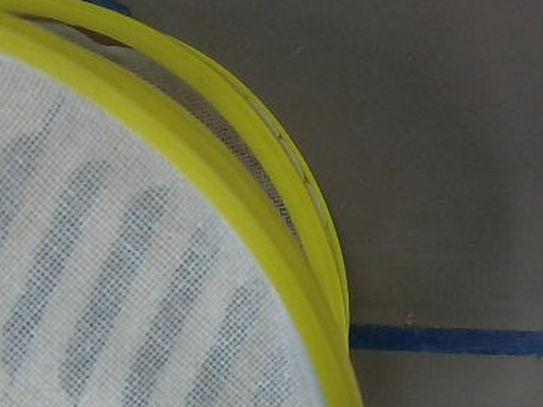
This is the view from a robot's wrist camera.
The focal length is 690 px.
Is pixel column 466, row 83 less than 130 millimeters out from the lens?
no
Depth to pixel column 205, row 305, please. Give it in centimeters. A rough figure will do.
16 centimeters
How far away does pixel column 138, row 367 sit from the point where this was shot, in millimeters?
169 millimeters
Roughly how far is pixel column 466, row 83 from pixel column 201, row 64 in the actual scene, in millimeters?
112 millimeters
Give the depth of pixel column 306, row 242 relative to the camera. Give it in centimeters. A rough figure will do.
19 centimeters
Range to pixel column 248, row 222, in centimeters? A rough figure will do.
13 centimeters
